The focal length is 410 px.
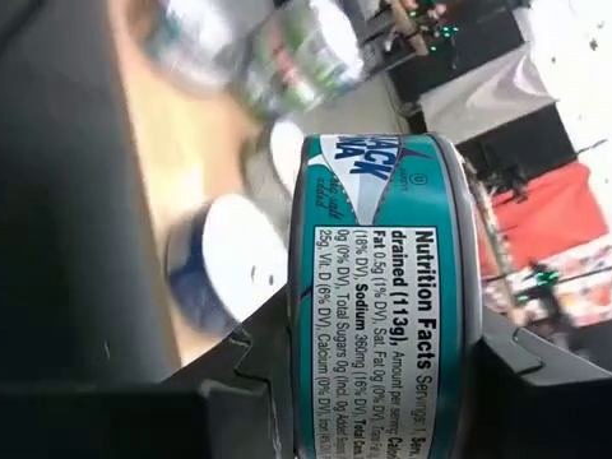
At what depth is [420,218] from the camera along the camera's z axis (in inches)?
2.98

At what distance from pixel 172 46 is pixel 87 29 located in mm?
245

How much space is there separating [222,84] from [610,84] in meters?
4.316

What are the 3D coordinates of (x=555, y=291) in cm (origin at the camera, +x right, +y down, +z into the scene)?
(178.2, 44.2, 284.2)

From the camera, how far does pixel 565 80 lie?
3.644 m

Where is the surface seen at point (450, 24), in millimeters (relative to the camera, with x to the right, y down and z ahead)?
(1297, -1832, 3602)

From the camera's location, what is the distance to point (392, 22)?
3.055 m

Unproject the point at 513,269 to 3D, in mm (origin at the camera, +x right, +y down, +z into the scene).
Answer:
(1448, 280, 2803)

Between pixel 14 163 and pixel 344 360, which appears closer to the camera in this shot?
pixel 344 360

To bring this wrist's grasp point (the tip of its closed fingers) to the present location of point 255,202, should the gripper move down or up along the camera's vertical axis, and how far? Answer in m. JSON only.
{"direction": "up", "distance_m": 0.039}

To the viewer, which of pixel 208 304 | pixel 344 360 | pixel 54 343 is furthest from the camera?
pixel 54 343

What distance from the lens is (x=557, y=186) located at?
3.481 meters

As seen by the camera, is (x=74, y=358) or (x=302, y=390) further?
(x=74, y=358)

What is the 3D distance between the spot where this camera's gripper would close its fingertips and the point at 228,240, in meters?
0.147

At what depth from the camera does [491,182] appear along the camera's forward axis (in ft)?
9.609

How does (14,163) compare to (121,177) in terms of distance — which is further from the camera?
(121,177)

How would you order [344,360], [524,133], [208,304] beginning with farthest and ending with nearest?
[524,133] > [208,304] > [344,360]

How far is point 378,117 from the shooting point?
4278 mm

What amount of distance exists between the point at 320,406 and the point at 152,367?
348 mm

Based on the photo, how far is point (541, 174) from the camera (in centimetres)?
355.0

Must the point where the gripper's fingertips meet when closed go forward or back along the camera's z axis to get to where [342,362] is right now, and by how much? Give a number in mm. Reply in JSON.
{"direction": "back", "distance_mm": 37}

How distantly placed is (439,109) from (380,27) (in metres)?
1.257

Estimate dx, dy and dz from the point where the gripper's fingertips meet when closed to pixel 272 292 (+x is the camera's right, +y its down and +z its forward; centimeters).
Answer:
(-3.8, 2.1, 15.1)

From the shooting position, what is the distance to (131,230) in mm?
412

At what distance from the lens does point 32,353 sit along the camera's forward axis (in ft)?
1.003

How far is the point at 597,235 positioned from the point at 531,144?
96.6cm

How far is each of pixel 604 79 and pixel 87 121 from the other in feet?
14.283
